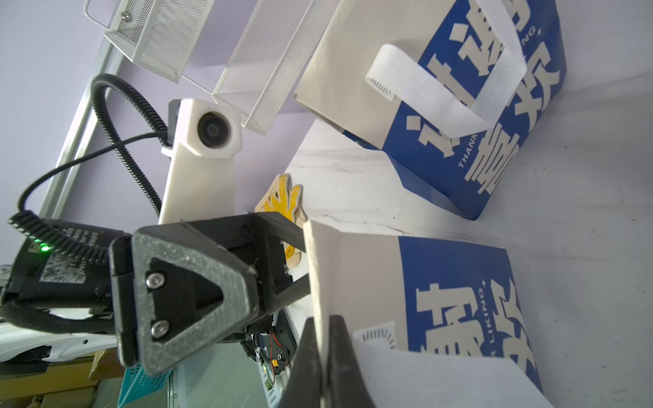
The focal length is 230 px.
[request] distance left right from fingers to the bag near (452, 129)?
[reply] 4.5 in to the right
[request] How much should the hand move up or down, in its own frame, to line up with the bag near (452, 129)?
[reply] 1.9 in up
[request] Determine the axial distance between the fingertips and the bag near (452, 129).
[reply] roughly 5.7 in
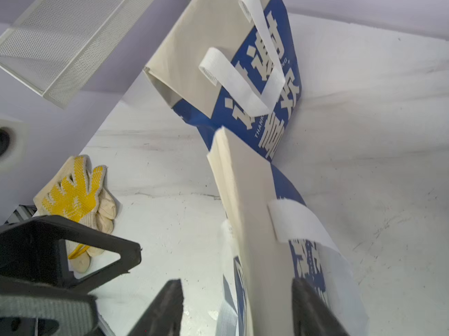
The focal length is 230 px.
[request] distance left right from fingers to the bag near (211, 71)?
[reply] 1.0 in to the left
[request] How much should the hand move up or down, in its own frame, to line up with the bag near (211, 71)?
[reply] 2.2 in up
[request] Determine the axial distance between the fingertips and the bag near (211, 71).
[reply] roughly 7.8 in
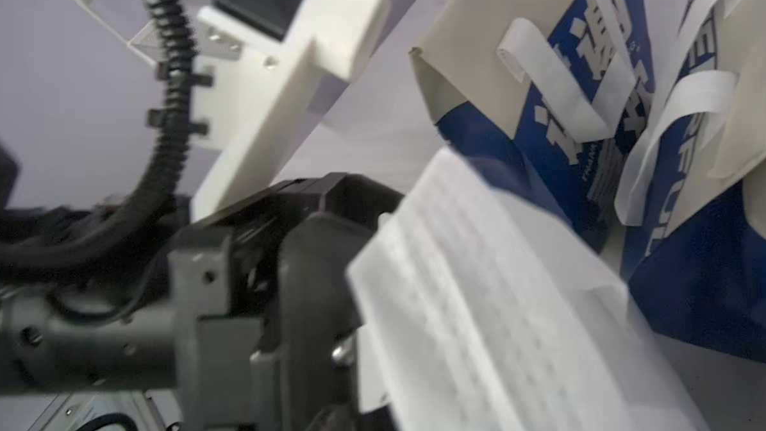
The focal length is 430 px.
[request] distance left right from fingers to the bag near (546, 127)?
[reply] 2.6 in to the right
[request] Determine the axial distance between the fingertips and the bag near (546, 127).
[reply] roughly 8.5 in
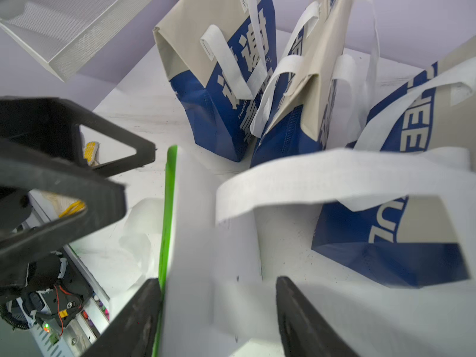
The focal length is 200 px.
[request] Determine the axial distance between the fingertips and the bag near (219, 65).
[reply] roughly 9.3 in
